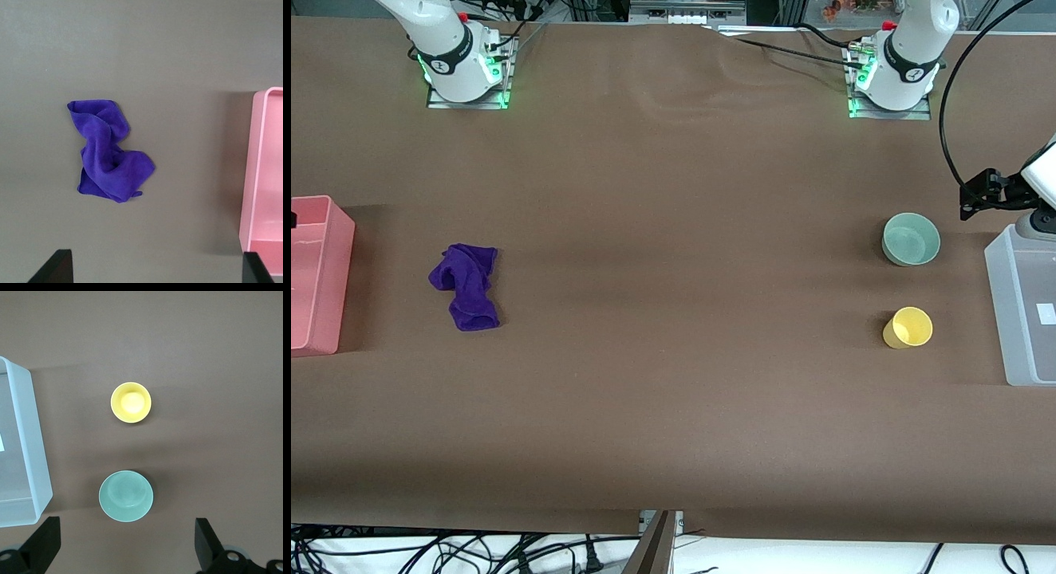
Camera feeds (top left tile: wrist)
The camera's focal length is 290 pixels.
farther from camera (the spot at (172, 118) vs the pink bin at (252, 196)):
the spot at (172, 118)
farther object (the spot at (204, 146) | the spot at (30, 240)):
the spot at (30, 240)
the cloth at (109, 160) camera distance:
20.7 inches
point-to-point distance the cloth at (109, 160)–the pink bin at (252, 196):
10.0 inches
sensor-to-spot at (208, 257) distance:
22.9 inches
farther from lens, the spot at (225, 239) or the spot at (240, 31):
the spot at (225, 239)
